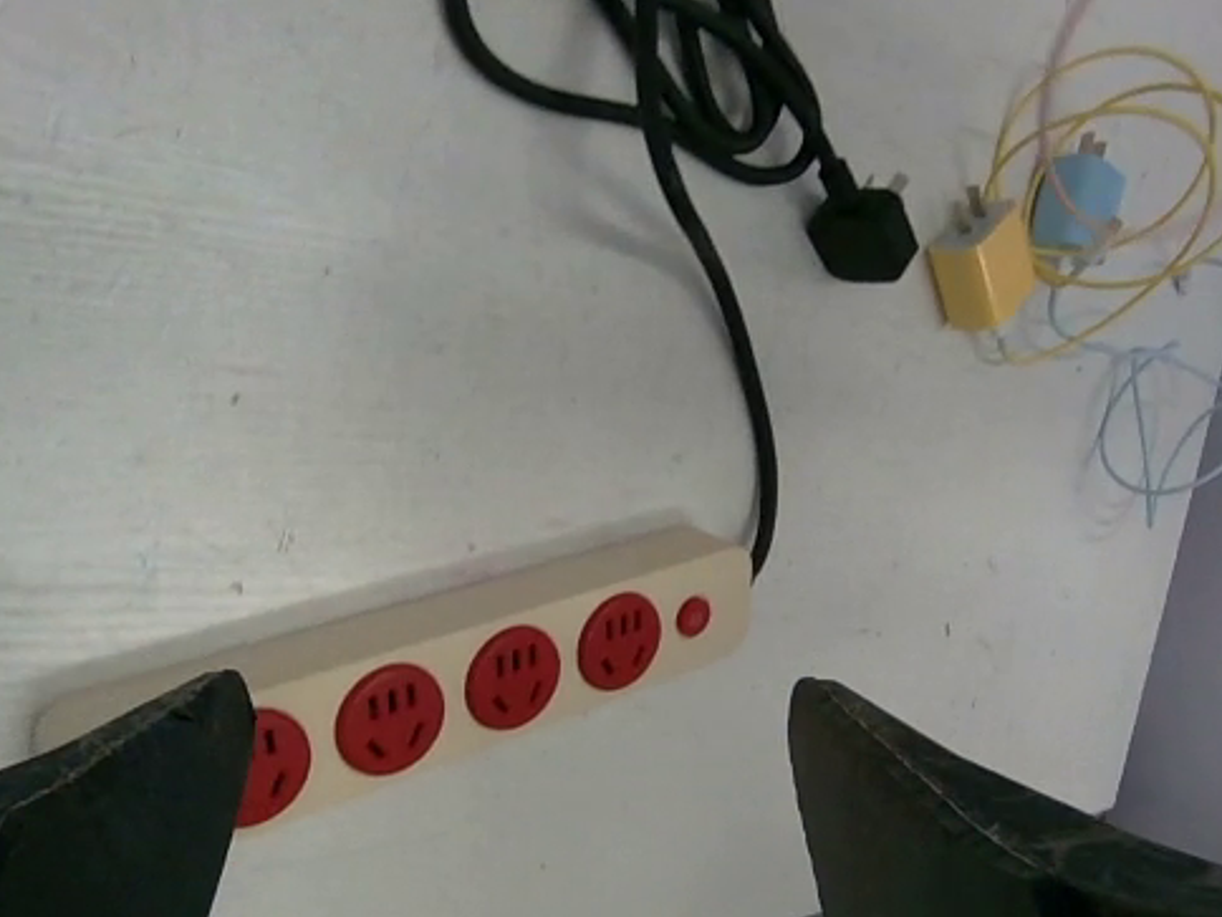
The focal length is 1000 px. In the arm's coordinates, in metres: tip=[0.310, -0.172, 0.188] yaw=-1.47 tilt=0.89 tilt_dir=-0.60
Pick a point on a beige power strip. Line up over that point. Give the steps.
Beige power strip: pixel (382, 693)
Where the gripper would land: (162, 532)
Error right in the picture ≈ 0.050 m
Error up in the picture ≈ -0.050 m
Picture right, in the arm's axes = (cos(yaw), sin(yaw)) = (cos(-1.47), sin(-1.47)) = (0.101, -0.995)
Picture up, in the arm's axes = (-sin(yaw), cos(yaw)) = (0.995, 0.101)
Move = error right × picture right + error up × picture up = 0.050 × (0.101, -0.995) + (-0.050) × (0.995, 0.101) = (-0.045, -0.055) m
Target = tip + move = (0.310, -0.172) + (-0.045, -0.055) = (0.265, -0.227) m
Distance to move = √((-0.045)² + (-0.055)²) = 0.071 m
Lined up before the move (within 0.02 m)? 0.071 ≥ 0.02, so no
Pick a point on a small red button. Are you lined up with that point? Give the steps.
Small red button: pixel (698, 610)
Where the gripper would land: (162, 532)
Error right in the picture ≈ 0.179 m
Error up in the picture ≈ -0.045 m
Picture right, in the arm's axes = (cos(yaw), sin(yaw)) = (cos(-1.47), sin(-1.47)) = (0.101, -0.995)
Picture up, in the arm's axes = (-sin(yaw), cos(yaw)) = (0.995, 0.101)
Move = error right × picture right + error up × picture up = 0.179 × (0.101, -0.995) + (-0.045) × (0.995, 0.101) = (-0.027, -0.183) m
Target = tip + move = (0.310, -0.172) + (-0.027, -0.183) = (0.283, -0.355) m
Distance to move = √((-0.027)² + (-0.183)²) = 0.185 m
Lined up (within 0.02 m)? 0.185 ≥ 0.02, so no
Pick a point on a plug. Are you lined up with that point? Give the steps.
Plug: pixel (983, 269)
Where the gripper would land: (162, 532)
Error right in the picture ≈ 0.348 m
Error up in the picture ≈ 0.082 m
Picture right, in the arm's axes = (cos(yaw), sin(yaw)) = (cos(-1.47), sin(-1.47)) = (0.101, -0.995)
Picture up, in the arm's axes = (-sin(yaw), cos(yaw)) = (0.995, 0.101)
Move = error right × picture right + error up × picture up = 0.348 × (0.101, -0.995) + 0.082 × (0.995, 0.101) = (0.117, -0.338) m
Target = tip + move = (0.310, -0.172) + (0.117, -0.338) = (0.427, -0.510) m
Distance to move = √(0.117² + (-0.338)²) = 0.358 m
Lined up (within 0.02 m)? 0.358 ≥ 0.02, so no
